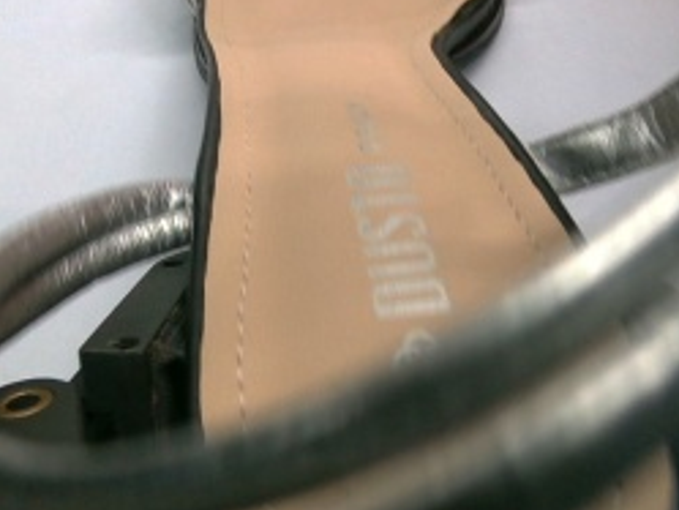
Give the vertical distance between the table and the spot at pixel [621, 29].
0.0 centimeters
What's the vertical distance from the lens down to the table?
11.3 centimeters
